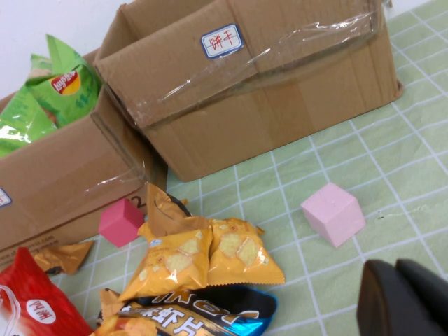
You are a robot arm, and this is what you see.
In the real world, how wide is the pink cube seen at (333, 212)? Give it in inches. 1.9 inches
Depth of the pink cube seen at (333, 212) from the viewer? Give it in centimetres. 36.5 centimetres
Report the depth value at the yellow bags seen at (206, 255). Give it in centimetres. 36.6 centimetres
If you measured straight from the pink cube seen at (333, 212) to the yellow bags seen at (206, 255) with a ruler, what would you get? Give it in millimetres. 115 millimetres
